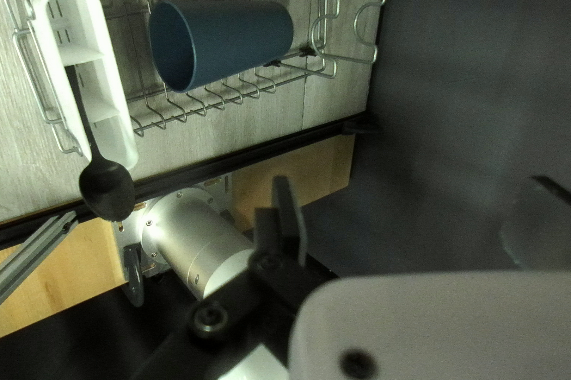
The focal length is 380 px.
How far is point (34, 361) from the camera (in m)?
0.733
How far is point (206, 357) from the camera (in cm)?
9.2
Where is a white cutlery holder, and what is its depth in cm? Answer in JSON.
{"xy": [91, 79], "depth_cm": 34.7}
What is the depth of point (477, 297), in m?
0.078
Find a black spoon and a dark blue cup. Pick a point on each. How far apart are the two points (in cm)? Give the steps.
Black spoon: pixel (103, 184), depth ≈ 30.1 cm
Dark blue cup: pixel (222, 40), depth ≈ 37.5 cm
Gap in the image plane ≈ 16.8 cm
Depth gap = 37.5 − 30.1 = 7.4 cm
Straight-line distance = √(gap in the image plane² + depth gap²) = √(16.8² + 7.4²) = 18.4 cm
